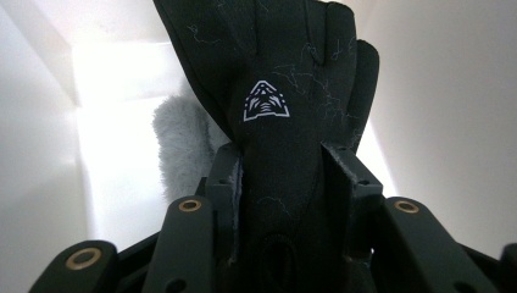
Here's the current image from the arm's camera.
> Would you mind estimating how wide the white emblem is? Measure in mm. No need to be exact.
14
